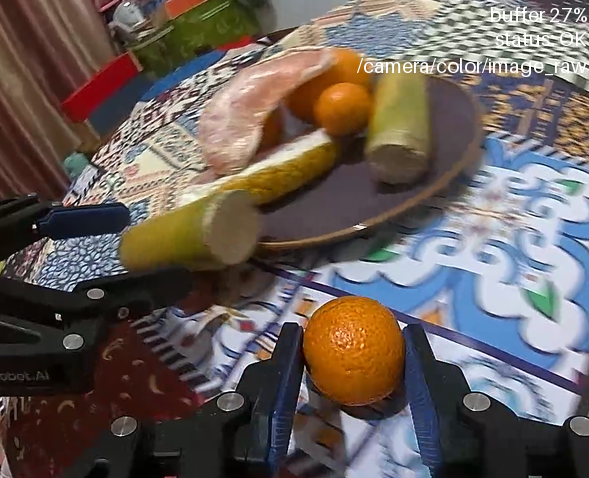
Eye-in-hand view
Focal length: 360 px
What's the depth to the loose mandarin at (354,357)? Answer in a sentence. The distance from the camera to the loose mandarin at (354,357) is 3.9in.
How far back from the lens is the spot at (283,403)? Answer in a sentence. From the lens, the spot at (283,403) is about 3.2in away.
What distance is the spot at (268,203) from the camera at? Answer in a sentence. The z-distance from the camera to the spot at (268,203) is 8.6in.
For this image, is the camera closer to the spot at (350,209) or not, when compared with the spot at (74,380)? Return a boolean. false
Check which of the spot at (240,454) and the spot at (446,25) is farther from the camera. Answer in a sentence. Between the spot at (446,25) and the spot at (240,454), the one that lies farther from the camera is the spot at (446,25).
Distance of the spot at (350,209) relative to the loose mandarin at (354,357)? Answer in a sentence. Measured in 3D, the distance from the loose mandarin at (354,357) to the spot at (350,209) is 4.0in.
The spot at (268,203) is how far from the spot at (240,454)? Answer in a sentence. The vector from the spot at (240,454) to the spot at (268,203) has a length of 6.6in.
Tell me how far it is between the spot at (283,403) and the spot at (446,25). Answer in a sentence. Taking depth into account, the spot at (283,403) and the spot at (446,25) are 17.3in apart.
